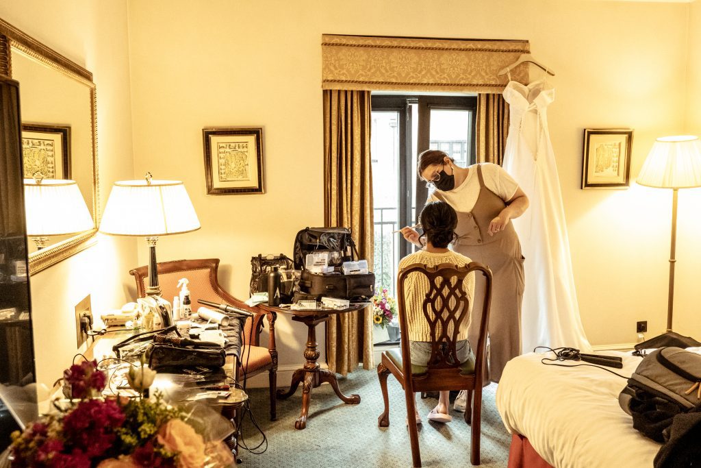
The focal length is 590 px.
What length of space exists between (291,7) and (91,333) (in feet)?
8.12

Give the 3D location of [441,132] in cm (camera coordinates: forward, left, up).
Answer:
(437, -68, 76)

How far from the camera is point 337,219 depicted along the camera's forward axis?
4070 mm

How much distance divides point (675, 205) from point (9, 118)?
4220 mm

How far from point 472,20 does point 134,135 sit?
241cm

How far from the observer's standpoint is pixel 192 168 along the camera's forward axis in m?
3.85

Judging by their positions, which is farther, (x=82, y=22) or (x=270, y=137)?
(x=270, y=137)

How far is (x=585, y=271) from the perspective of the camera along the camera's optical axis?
442cm

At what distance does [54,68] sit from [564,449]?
86.2 inches

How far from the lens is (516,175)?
4047mm

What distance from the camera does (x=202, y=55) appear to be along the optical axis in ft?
12.4

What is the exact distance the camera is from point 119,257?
3260 mm

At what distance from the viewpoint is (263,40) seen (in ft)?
12.6

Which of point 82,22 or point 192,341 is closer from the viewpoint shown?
point 192,341

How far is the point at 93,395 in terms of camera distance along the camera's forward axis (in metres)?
0.97

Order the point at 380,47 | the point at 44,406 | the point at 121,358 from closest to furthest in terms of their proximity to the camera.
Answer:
the point at 44,406 < the point at 121,358 < the point at 380,47

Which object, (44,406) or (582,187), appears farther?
(582,187)

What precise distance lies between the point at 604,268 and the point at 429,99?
1.84m

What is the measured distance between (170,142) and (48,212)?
6.46ft

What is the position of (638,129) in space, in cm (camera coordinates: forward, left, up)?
(437, -214, 78)

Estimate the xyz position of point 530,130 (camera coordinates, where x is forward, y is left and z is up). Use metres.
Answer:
(4.02, -1.24, 0.71)

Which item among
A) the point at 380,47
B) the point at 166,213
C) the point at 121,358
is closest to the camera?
the point at 121,358

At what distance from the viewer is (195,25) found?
3746 mm
